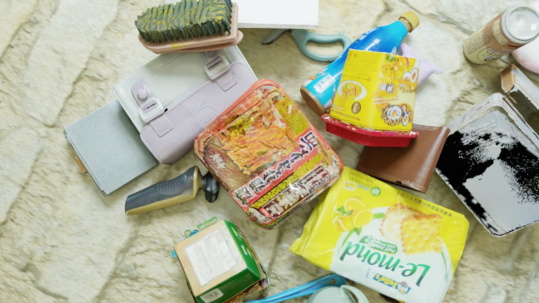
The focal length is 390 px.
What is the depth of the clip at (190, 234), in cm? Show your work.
Edge pixels: (196, 229), (172, 256)
True size ≈ 5.9 cm
Apparent size = √((196 - 172)² + (256 - 229)²) = 36 px
Depth = focal length · true size / apparent size = 390 · 5.9 / 36 = 63.9 cm
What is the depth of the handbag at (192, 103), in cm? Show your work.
Edge pixels: (135, 128), (244, 56)
True size ≈ 20.5 cm
Apparent size = √((244 - 135)² + (128 - 56)²) = 131 px
Depth = focal length · true size / apparent size = 390 · 20.5 / 131 = 61.0 cm
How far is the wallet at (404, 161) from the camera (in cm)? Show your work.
Edge pixels: (363, 149), (432, 176)
True size ≈ 11.2 cm
Apparent size = √((432 - 363)² + (176 - 149)²) = 74 px
Depth = focal length · true size / apparent size = 390 · 11.2 / 74 = 59.0 cm
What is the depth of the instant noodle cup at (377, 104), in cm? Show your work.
Edge pixels: (321, 116), (413, 115)
True size ≈ 13.2 cm
Apparent size = √((413 - 321)² + (116 - 115)²) = 92 px
Depth = focal length · true size / apparent size = 390 · 13.2 / 92 = 56.0 cm
